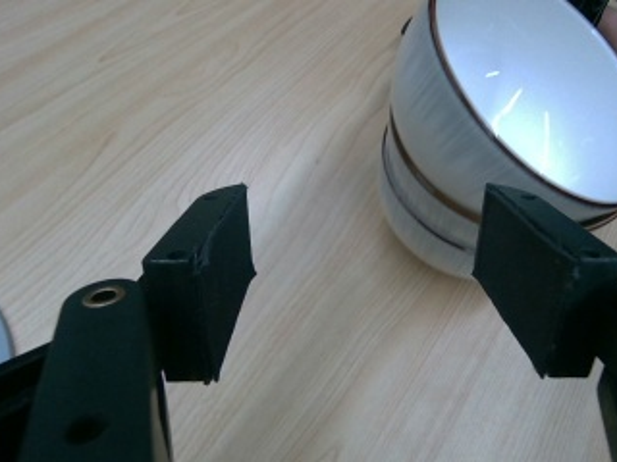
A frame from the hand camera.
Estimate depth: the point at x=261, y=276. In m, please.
Around 0.241 metres.
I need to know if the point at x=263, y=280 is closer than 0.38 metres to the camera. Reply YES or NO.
YES.
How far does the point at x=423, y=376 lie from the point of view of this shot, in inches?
Around 8.5 inches.
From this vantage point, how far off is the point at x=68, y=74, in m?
Around 0.316 metres.
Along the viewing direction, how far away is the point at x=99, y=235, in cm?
Around 25.3 centimetres.
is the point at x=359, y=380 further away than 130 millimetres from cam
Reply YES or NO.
YES.
